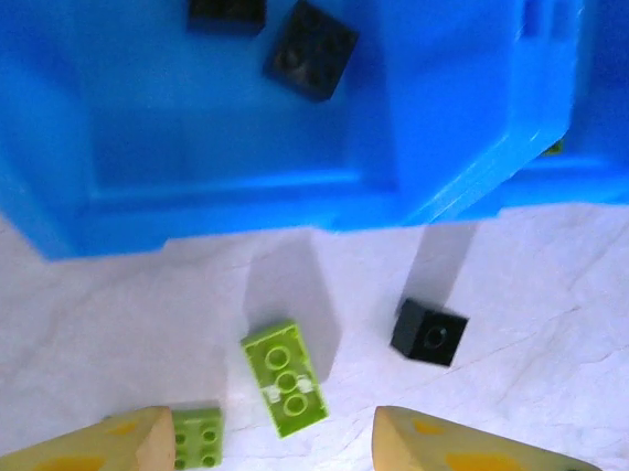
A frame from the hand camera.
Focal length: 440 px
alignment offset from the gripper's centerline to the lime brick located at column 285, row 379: Right by 0.008 meters and down by 0.090 meters.
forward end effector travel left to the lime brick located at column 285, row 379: 0.121 meters.
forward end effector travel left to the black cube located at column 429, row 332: 0.134 meters.
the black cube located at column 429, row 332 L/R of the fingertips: Right.
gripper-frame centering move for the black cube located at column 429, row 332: Right by 0.090 meters and down by 0.068 meters.
